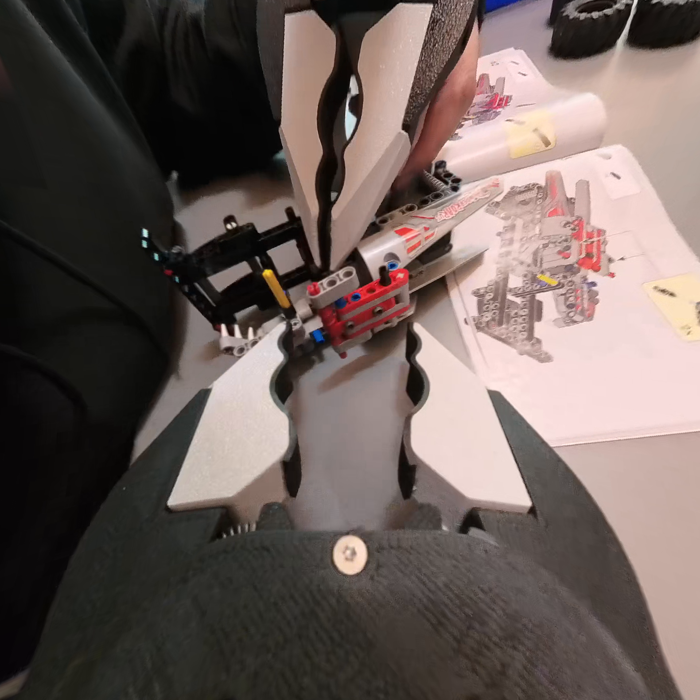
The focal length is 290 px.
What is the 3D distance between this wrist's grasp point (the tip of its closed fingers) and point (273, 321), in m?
0.044

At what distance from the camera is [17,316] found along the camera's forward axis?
14.7cm

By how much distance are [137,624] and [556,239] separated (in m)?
0.239

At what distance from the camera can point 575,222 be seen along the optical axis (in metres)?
0.184

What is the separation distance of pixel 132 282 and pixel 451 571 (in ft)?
0.768

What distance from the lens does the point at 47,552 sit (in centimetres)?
15.9

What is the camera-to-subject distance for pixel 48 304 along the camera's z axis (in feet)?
0.517

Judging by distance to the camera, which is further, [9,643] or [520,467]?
[9,643]

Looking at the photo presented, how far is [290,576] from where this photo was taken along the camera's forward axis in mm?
47

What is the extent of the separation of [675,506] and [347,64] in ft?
0.755

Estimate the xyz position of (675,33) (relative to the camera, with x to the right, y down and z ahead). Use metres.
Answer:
(0.263, -0.256, 0.237)

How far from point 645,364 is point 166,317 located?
293 millimetres

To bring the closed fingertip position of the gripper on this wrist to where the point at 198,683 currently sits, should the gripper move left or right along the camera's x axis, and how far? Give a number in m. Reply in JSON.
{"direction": "left", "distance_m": 0.019}

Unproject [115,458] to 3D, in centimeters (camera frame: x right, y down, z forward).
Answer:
(-14.7, 6.8, 18.5)

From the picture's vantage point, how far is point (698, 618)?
0.103 metres

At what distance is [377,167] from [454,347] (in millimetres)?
102

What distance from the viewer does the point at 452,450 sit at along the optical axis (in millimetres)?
72

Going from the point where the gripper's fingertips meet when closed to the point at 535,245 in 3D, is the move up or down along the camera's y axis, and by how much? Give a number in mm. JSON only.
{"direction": "up", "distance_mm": 52}

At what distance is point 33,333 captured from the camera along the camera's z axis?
153 millimetres

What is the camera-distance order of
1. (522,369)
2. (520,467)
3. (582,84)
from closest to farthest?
(520,467) < (522,369) < (582,84)

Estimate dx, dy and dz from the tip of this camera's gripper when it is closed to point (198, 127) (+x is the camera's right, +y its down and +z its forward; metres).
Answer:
(-0.139, -0.189, 0.116)

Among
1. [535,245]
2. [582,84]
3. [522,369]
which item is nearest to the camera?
[522,369]

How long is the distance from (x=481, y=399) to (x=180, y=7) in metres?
0.363

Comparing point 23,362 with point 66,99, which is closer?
point 23,362

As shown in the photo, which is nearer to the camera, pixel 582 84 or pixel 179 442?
pixel 179 442

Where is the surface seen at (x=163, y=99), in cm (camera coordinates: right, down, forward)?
(-16.3, -21.9, 25.7)

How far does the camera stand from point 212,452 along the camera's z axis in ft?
0.233
